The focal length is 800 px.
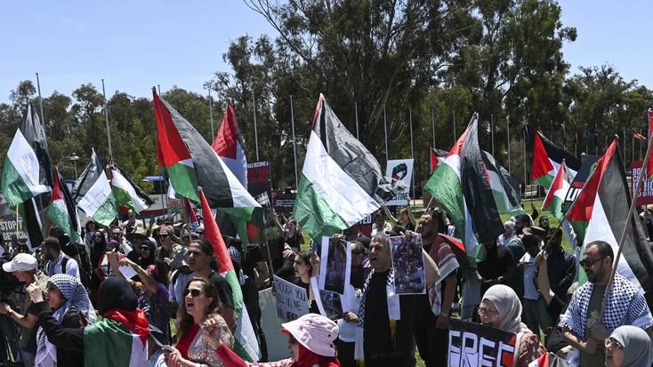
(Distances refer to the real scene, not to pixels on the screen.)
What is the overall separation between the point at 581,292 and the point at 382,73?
41781 mm

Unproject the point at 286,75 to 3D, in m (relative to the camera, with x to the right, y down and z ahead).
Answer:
(-2.40, -6.75, 50.54)

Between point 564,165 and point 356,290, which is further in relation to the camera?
point 564,165

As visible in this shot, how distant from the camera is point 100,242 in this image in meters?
16.5

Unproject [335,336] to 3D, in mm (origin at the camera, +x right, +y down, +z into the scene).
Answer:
(58, 919, 4789)

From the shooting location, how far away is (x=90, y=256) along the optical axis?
16.5 meters

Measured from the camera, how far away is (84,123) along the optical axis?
74.1 meters

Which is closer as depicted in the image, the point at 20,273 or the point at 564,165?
the point at 20,273

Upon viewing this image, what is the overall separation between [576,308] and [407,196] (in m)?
15.7

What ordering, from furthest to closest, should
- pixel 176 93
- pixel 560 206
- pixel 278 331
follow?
pixel 176 93 > pixel 560 206 > pixel 278 331

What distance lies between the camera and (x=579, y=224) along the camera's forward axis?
9317 mm

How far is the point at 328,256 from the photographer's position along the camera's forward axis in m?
8.25

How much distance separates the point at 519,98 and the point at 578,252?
166ft

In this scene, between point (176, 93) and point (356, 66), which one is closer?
point (356, 66)

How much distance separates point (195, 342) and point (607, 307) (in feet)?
9.93

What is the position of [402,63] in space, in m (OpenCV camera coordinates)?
(4.51, -7.08, 47.06)

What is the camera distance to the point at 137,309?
21.0 ft

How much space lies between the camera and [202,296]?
5.88m

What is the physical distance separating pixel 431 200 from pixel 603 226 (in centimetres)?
306

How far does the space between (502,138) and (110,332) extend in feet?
185

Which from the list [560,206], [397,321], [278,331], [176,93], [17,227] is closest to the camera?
[397,321]

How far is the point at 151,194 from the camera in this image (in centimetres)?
5380

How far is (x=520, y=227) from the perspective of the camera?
12.5m
